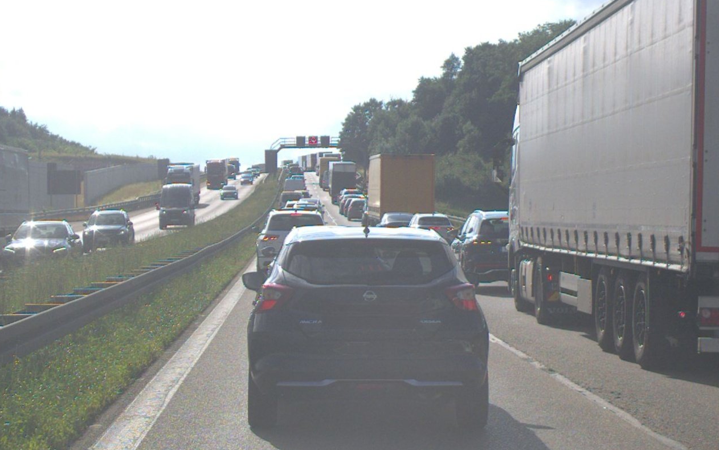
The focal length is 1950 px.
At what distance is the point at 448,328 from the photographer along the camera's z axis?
44.5 feet

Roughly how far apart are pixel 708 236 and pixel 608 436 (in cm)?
338

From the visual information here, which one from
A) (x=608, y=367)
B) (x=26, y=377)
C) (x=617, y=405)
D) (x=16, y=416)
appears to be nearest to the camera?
(x=16, y=416)

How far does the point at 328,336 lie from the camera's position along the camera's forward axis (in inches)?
535

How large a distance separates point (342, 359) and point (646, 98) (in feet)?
26.1

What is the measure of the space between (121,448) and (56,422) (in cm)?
47

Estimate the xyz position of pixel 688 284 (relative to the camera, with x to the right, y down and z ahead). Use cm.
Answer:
(320, 58, 1906)

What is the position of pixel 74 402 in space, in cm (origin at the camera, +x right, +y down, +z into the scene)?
(-204, 126, 1390)

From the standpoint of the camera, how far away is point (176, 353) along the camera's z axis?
2125 centimetres

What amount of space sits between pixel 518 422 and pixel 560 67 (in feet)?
44.6

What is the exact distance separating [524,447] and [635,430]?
4.54ft

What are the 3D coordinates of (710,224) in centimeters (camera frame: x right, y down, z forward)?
(300, -1, 1677)

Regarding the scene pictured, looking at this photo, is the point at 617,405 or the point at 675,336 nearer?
the point at 617,405

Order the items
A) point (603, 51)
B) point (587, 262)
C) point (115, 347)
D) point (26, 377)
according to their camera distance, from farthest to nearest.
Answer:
point (587, 262) > point (603, 51) > point (115, 347) > point (26, 377)

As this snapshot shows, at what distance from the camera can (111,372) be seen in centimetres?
1633

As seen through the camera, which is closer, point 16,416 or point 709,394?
point 16,416

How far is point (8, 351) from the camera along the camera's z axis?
543 inches

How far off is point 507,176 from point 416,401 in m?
18.7

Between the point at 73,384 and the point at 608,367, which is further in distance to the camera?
the point at 608,367

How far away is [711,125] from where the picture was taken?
1671cm

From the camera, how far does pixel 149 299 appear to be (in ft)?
83.7

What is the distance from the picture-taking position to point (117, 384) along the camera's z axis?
16.0m

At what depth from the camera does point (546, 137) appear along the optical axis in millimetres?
29422
